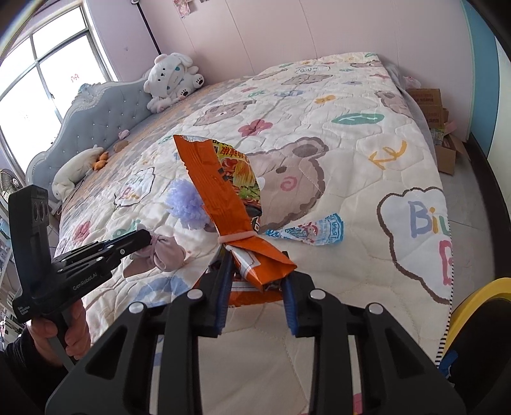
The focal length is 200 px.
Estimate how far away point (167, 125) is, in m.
0.97
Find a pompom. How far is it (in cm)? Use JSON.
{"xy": [183, 200], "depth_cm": 21.5}
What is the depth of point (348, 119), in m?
0.32
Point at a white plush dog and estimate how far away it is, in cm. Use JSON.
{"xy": [172, 78], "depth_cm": 154.8}
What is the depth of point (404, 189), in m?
0.18
